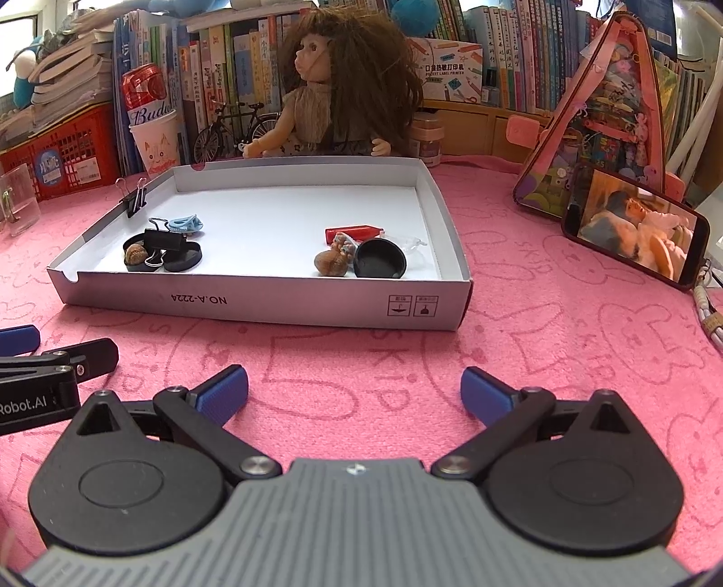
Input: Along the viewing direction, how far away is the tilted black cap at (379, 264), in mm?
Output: Around 219 millimeters.
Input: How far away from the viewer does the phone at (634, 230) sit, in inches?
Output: Around 9.6 inches.
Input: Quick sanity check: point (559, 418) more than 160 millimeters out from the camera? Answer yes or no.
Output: No.
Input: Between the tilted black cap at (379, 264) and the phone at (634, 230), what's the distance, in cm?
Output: Around 26.3 centimeters.
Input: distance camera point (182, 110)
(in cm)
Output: Around 45.4 centimeters.
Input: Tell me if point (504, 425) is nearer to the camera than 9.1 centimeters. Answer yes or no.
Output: Yes.
